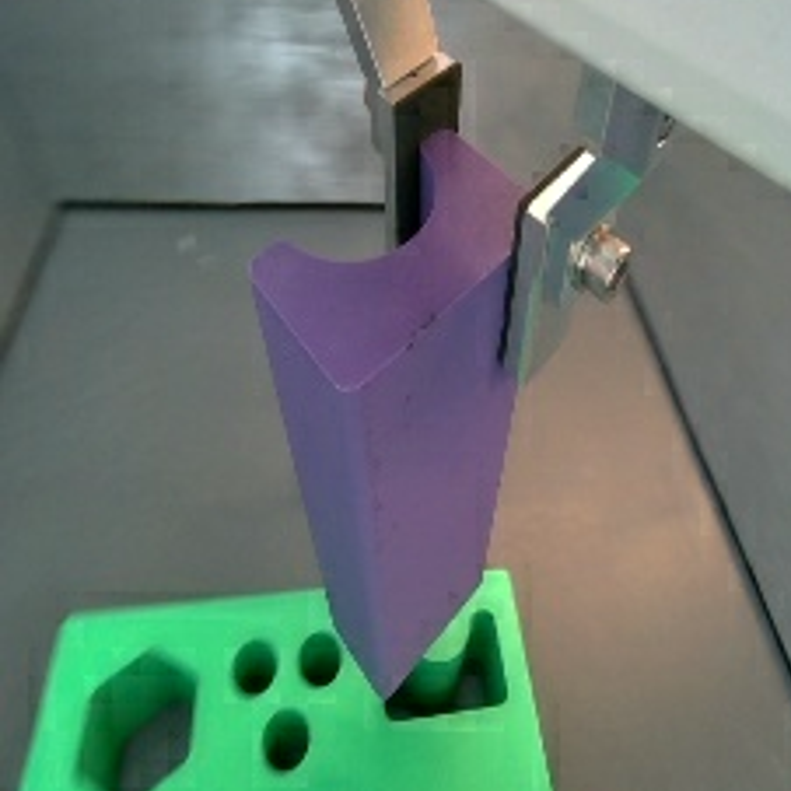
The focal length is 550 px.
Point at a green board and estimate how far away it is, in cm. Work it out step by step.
Pixel: (243, 719)
Edges: (43, 707), (533, 707)
Size in pixels = 533 - 43 = 490 px
Physical size ~ 22.8 cm
Depth = focal length * physical size / size in pixels = 550 * 22.8 / 490 = 25.6 cm
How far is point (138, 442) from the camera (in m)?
0.386
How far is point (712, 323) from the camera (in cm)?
45.9
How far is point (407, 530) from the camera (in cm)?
16.0
